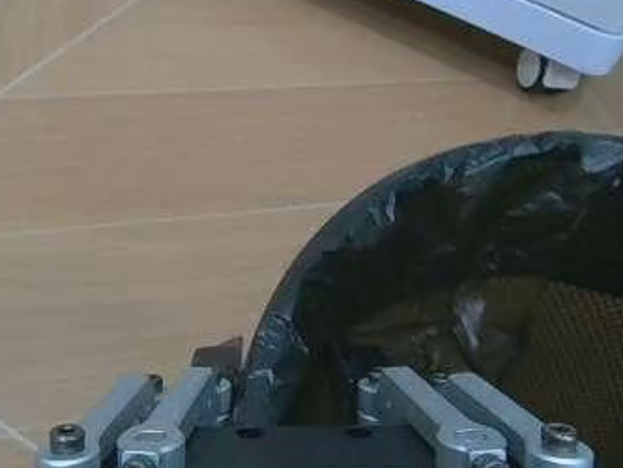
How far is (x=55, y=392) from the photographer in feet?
1.387

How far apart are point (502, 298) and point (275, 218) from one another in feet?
0.974

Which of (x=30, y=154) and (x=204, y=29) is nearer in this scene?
(x=30, y=154)

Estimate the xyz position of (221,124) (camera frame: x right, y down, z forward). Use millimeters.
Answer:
(-75, -91, 604)

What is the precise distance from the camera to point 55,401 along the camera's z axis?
0.419 m

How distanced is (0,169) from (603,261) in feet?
1.365

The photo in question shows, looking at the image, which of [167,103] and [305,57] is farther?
[305,57]

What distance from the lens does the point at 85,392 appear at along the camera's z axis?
427 millimetres

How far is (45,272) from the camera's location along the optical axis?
471 millimetres

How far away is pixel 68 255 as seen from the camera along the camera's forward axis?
0.484 metres

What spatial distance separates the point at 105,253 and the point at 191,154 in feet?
0.392

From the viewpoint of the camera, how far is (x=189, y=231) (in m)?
0.523

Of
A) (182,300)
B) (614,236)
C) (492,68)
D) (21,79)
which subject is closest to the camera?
(614,236)

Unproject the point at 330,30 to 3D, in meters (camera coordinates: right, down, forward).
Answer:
(0.018, -0.201, 0.725)

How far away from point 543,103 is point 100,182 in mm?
436

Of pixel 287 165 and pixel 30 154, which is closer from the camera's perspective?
pixel 30 154

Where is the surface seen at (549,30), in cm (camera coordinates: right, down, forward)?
(21.0, -18.1, 66.2)

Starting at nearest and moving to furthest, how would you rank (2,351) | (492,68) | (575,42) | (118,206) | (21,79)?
(2,351)
(118,206)
(21,79)
(575,42)
(492,68)

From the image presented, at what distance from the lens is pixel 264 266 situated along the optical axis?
1.711 feet

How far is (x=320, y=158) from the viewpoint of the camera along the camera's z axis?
0.604 metres

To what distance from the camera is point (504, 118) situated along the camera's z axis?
2.284ft

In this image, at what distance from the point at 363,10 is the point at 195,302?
41.4cm

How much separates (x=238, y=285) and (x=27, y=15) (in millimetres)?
337
